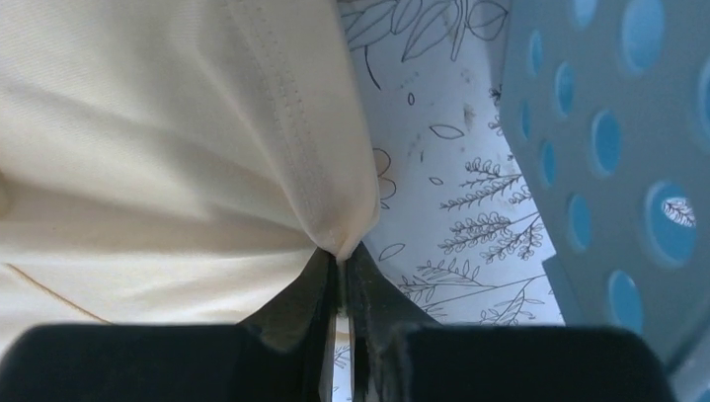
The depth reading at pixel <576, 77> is 66 millimeters.
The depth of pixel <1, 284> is 155 millimeters.
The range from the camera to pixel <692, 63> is 42 millimeters.
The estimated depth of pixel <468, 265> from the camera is 159 millimeters.
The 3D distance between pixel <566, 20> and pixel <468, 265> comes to 106 millimeters.
